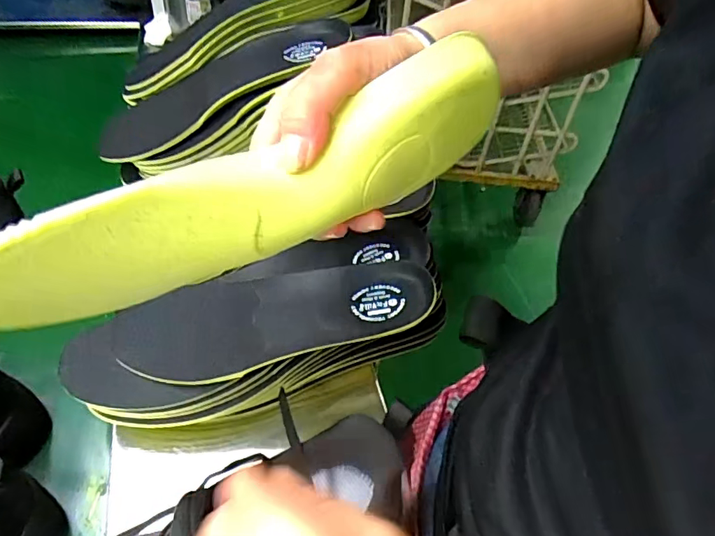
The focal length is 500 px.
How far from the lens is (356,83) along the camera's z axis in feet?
0.687

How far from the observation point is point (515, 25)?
264 millimetres

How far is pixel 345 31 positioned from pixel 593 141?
137.1cm

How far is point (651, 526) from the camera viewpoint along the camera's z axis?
0.568 ft

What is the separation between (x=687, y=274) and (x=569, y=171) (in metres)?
1.650

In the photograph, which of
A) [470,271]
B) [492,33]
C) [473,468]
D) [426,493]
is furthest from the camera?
[470,271]

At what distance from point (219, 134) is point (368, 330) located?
0.790 ft

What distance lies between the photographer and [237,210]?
0.197 m

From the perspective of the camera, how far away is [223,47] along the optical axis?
528 millimetres

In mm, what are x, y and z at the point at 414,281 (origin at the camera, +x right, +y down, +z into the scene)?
(44, 11, 395)

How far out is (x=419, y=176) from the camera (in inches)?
9.70

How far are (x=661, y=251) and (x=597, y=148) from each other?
1.650 meters

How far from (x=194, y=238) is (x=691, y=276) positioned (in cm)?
17.0

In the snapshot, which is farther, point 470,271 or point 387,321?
point 470,271

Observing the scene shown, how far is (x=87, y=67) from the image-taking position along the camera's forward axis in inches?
39.92

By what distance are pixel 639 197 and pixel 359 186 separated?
0.351 ft

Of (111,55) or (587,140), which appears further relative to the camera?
(587,140)

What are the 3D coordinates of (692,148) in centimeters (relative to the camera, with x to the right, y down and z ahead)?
(11.0, -4.0, 17.1)

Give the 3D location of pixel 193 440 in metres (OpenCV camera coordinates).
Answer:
(-0.144, 0.152, 0.431)

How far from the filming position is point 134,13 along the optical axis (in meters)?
1.029

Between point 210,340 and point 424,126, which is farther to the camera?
point 210,340

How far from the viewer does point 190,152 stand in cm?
47.7

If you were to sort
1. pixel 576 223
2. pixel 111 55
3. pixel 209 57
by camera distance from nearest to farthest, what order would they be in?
1. pixel 576 223
2. pixel 209 57
3. pixel 111 55
